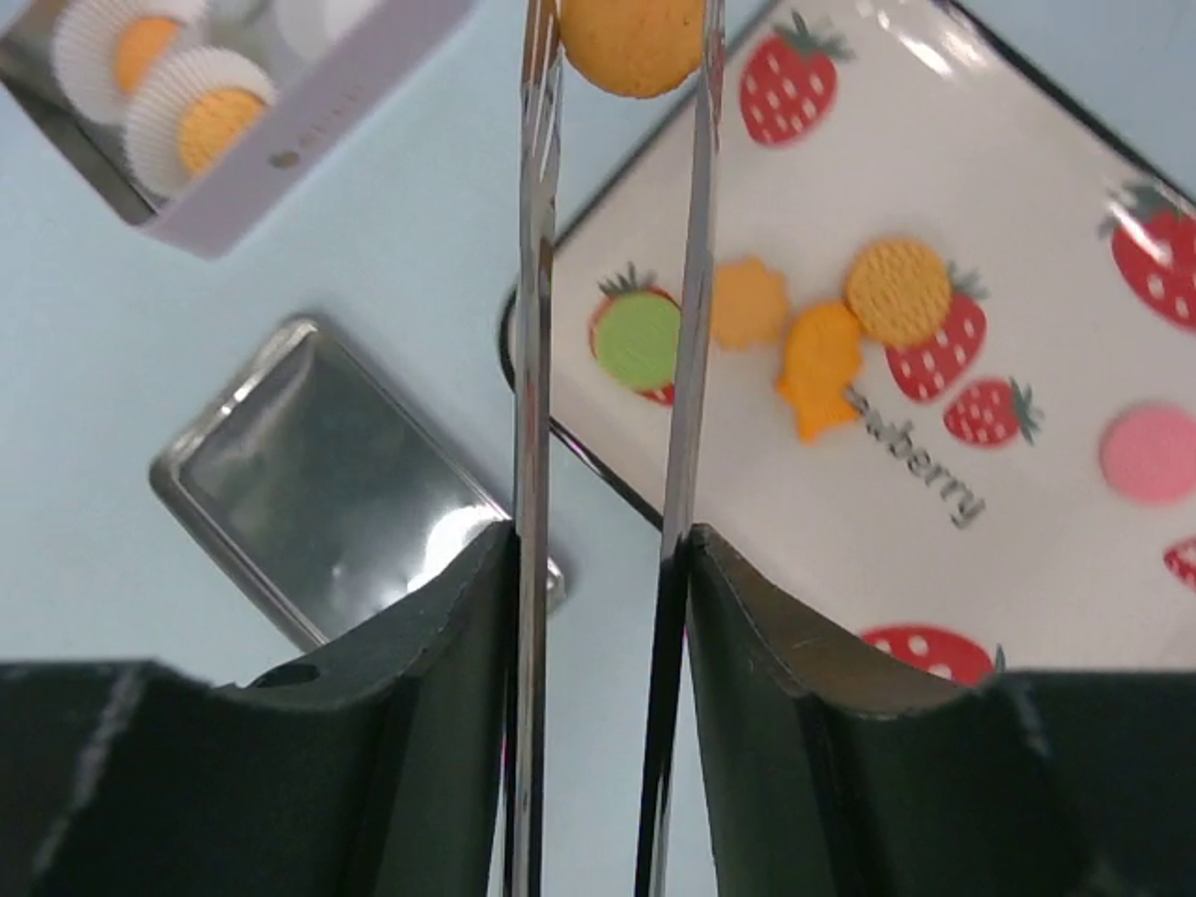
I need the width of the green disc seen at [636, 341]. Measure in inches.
Probably around 1.6in.
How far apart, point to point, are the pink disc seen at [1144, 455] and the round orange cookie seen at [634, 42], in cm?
Approximately 29.9cm.
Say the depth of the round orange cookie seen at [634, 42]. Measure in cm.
18.1cm, roughly.
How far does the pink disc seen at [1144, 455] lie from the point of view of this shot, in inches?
It's roughly 12.9in from the lens.
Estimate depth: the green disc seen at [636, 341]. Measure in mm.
Looks like 340mm.
